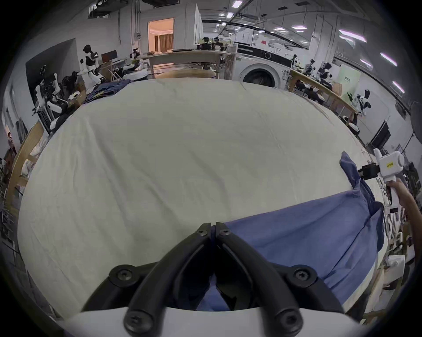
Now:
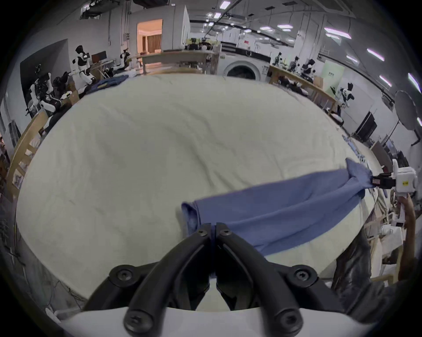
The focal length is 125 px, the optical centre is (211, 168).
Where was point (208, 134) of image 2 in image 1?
[218, 213]
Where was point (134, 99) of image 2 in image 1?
[122, 122]
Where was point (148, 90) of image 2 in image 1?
[142, 107]
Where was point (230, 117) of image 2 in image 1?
[253, 167]
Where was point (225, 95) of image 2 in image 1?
[245, 115]
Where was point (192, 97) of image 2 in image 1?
[198, 121]
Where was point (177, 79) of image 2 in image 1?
[182, 88]
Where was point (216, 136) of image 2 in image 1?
[230, 216]
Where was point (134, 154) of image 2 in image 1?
[112, 242]
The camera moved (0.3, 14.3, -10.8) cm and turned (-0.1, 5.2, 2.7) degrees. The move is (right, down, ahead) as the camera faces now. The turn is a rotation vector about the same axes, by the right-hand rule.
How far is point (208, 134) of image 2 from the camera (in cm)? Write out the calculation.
In image 1: (218, 213)
Lens distortion: small
With the camera's turn undone = (218, 213) rotated by (0.1, -5.2, -2.7) degrees = (209, 213)
Disparity in y = 213 - 134 = 79 px
Pixels from centre = 213 - 168 = 45 px
Depth = (focal length * move down - pixels from centre * move ahead) / disparity = (125 * 14.3 - 45 * (-10.8)) / 79 = (1787.5 - (-486)) / 79 = 2273.5 / 79 = 28.8 cm
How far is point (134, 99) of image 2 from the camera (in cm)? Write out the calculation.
In image 1: (122, 122)
Lens distortion: too large to triangulate
Estimated depth: about 37.0 cm
